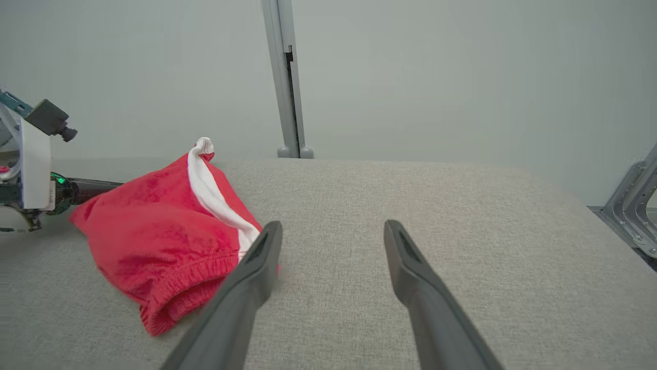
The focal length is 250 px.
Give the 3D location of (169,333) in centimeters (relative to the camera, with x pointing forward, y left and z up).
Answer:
(18.5, 11.8, -9.5)

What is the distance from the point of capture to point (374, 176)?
1.226ft

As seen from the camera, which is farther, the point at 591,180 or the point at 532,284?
the point at 591,180

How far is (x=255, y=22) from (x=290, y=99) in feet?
0.623

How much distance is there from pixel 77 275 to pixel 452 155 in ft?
2.598

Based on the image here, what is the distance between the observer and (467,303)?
0.200m

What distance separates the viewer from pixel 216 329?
62mm

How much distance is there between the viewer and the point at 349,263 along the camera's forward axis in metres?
0.232

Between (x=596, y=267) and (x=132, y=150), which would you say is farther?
(x=132, y=150)

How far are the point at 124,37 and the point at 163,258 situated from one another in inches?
30.75

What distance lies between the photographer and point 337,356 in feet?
0.561

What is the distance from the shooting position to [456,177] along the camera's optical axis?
37.2 cm

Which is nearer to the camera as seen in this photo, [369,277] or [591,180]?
[369,277]

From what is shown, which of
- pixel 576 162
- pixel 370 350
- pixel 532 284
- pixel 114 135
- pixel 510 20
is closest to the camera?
pixel 370 350

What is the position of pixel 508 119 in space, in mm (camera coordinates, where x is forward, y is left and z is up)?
(640, -467, 220)

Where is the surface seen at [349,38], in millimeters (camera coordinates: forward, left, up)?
(584, -50, 389)

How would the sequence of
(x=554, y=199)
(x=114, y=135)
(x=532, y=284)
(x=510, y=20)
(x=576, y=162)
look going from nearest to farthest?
(x=532, y=284), (x=554, y=199), (x=510, y=20), (x=576, y=162), (x=114, y=135)

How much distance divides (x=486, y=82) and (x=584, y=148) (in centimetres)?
34.6

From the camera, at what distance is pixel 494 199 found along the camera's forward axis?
0.319 m

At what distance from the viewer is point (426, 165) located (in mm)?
416

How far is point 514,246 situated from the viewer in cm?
25.1

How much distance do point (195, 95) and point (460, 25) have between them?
27.17 inches

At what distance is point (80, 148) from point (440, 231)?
1.188m
